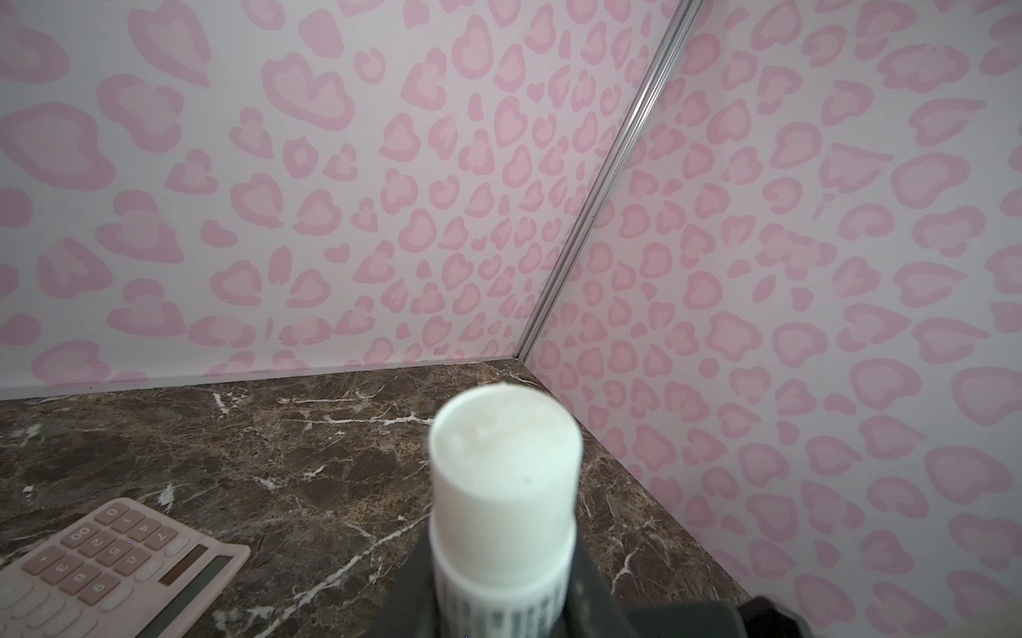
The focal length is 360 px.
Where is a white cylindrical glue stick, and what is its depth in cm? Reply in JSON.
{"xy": [505, 437], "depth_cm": 5.4}
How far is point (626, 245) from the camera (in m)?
0.80
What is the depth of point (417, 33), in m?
0.47
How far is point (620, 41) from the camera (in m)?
0.68
